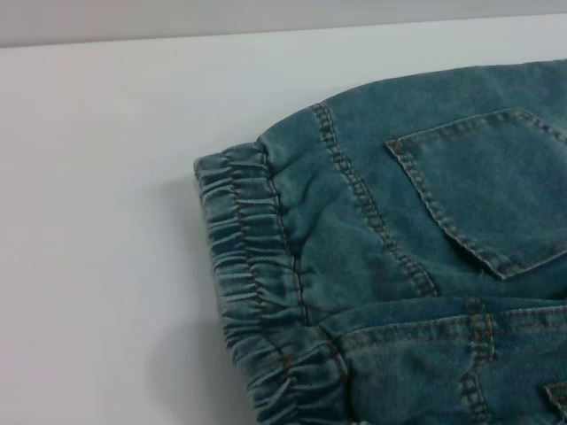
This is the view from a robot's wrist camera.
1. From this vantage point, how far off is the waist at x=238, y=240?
0.290 metres.
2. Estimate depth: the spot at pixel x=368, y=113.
0.352 metres.
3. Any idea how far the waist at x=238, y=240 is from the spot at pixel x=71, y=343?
0.097 metres.
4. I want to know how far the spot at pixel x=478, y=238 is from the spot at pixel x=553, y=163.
0.087 metres.
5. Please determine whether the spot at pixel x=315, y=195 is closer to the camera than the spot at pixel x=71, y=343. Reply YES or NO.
NO.
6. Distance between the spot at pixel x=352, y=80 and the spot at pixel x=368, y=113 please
0.050 metres.
